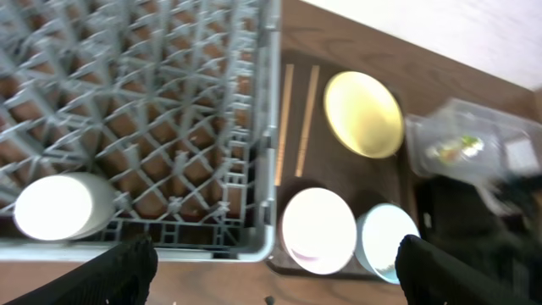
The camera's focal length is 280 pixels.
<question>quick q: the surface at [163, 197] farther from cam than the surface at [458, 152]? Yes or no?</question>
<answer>no</answer>
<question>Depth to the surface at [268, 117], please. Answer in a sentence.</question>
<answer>It's 37 centimetres away.</answer>
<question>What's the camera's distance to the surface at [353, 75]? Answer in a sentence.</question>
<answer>It's 56 centimetres away.</answer>
